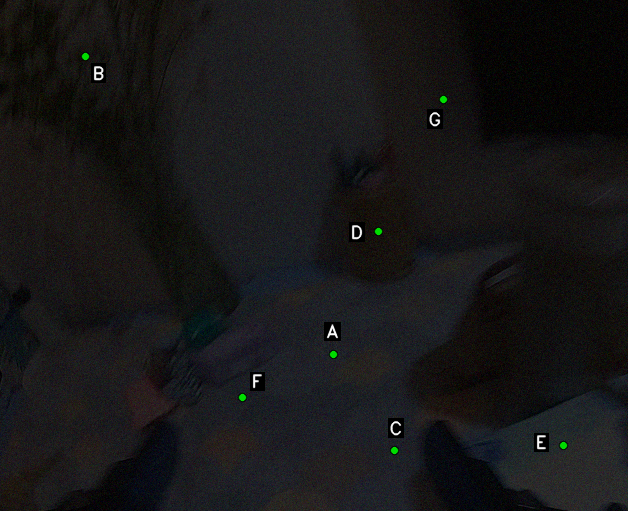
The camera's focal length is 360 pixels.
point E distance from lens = 6.2 inches
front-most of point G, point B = point B
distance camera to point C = 9.6 inches
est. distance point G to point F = 16.6 inches
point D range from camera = 15.8 inches
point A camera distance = 13.8 inches
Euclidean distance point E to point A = 9.3 inches
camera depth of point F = 13.0 inches
